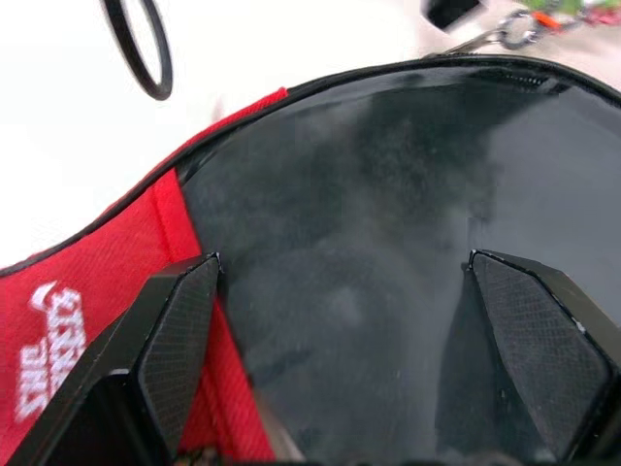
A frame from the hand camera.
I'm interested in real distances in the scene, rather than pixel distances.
**Question:** How far is point <312, 136> away from point <207, 386>? A rough figure will do. Spell it out.
**Answer:** eight centimetres

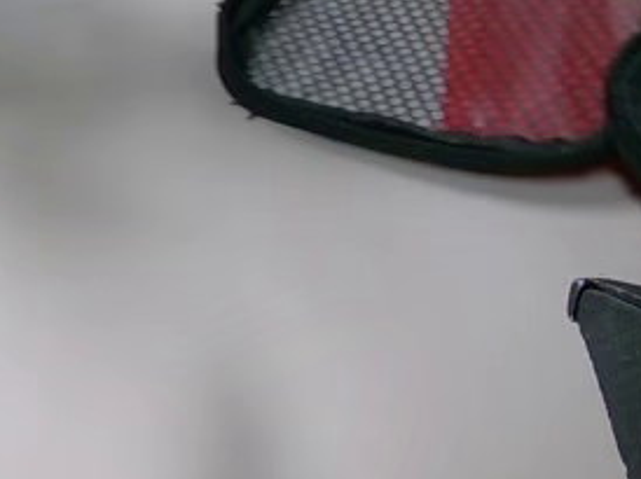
**Question:** How far is point <207, 160> away from point <193, 59>? A rough figure will do. Spell it out.
**Answer:** four centimetres

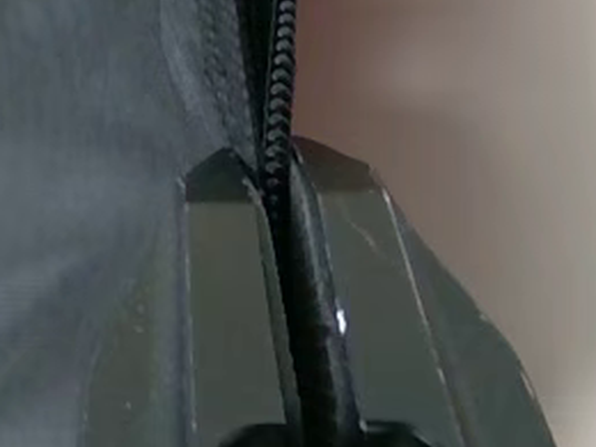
**Question:** How far is point <140, 393> away from point <276, 397>? A rough figure will do. Spell it out.
**Answer:** one centimetre

